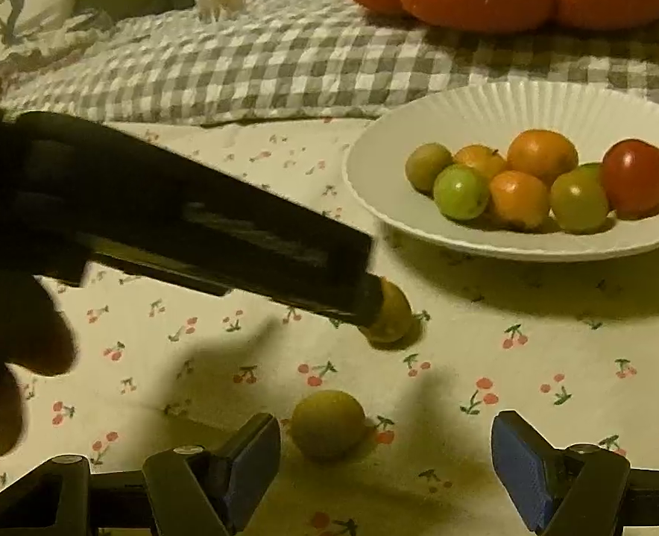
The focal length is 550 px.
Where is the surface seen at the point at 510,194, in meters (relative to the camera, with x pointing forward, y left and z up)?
(0.263, -0.089, 0.037)

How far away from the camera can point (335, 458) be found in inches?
7.78

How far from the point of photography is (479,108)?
36.1cm

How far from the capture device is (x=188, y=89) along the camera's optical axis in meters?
0.525

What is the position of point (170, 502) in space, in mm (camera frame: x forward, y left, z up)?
(76, 25, -35)

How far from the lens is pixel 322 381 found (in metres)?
0.232

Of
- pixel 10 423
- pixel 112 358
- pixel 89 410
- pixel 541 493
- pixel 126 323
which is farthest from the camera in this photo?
pixel 126 323

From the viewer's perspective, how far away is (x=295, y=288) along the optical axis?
13.2 centimetres

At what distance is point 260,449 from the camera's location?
0.360 feet

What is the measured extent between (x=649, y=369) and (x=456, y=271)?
0.106 m

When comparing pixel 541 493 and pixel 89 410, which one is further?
pixel 89 410

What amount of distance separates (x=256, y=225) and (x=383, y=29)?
1.350 ft

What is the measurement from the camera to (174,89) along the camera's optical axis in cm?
53.1

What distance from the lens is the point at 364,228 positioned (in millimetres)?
319

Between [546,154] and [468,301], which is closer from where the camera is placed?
[468,301]

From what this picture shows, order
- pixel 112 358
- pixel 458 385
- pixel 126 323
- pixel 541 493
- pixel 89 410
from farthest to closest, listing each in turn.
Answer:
pixel 126 323, pixel 112 358, pixel 89 410, pixel 458 385, pixel 541 493

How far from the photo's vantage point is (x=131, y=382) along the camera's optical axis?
0.255m

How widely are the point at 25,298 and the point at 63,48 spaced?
1001 mm

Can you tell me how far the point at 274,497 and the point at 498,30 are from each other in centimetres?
37.5

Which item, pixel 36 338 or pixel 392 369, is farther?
pixel 392 369

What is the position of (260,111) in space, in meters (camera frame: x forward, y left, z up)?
(0.483, 0.063, 0.140)

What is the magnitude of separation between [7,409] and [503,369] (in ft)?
0.585

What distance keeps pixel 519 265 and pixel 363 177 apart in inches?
3.77
